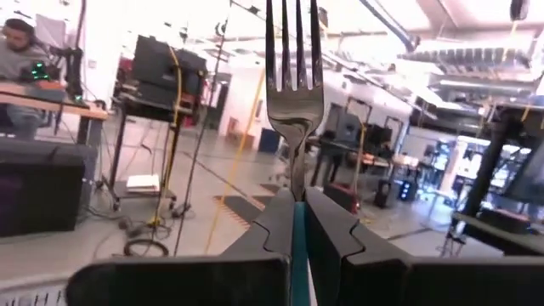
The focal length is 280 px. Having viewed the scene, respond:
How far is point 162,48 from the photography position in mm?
2308

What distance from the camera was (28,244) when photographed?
1605 mm

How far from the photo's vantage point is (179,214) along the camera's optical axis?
251.7 centimetres

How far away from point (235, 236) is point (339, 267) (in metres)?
2.455

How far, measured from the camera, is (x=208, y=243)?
2148 millimetres

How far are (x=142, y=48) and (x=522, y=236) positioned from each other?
259.4cm

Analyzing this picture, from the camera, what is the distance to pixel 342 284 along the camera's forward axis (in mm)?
60

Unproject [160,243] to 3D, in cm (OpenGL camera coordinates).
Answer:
(-81.8, -63.1, -196.6)

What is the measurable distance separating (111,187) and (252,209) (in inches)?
55.53

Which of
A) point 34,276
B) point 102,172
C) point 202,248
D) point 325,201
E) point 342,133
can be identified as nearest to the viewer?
point 325,201

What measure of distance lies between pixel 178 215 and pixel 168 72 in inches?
49.74

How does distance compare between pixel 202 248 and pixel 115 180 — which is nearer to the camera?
pixel 202 248

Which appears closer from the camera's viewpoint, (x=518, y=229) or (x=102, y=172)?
(x=518, y=229)

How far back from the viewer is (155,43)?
2280 mm

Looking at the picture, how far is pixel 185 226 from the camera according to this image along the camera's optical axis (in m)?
2.338

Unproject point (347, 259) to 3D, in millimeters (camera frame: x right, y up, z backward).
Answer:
(15, -22, -58)

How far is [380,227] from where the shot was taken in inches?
140.80

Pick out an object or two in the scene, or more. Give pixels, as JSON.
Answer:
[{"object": "fork", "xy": [295, 105]}]
